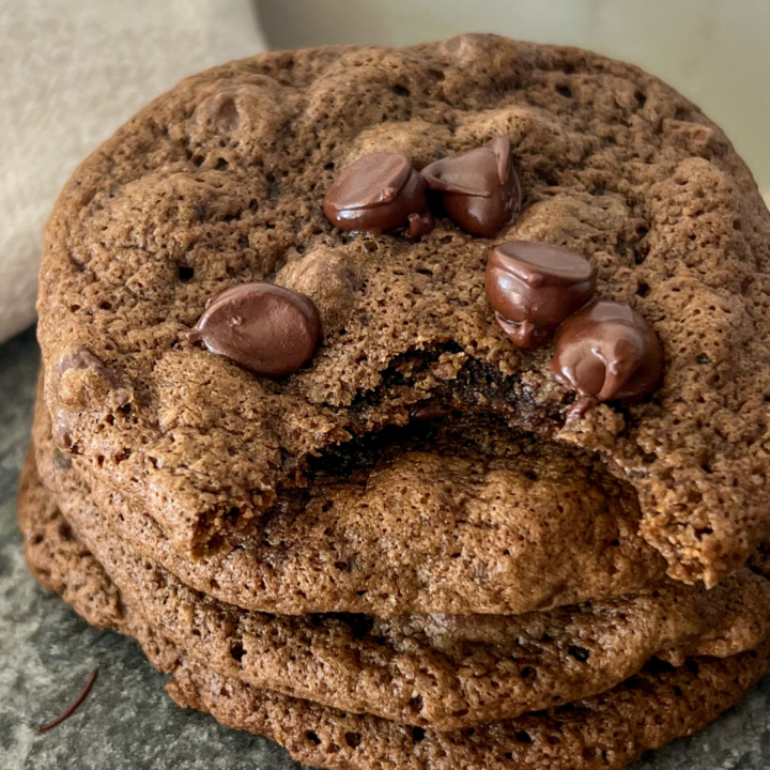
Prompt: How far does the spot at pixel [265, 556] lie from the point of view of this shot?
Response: The spot at pixel [265, 556] sits about 14.3 centimeters away.

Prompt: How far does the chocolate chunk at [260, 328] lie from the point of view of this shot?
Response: The chocolate chunk at [260, 328] sits about 14.4 centimeters away.

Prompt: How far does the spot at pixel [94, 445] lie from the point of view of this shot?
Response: The spot at pixel [94, 445] sits about 14.2 centimeters away.

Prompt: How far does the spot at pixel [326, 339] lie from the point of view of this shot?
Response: The spot at pixel [326, 339] sits about 14.7 centimeters away.

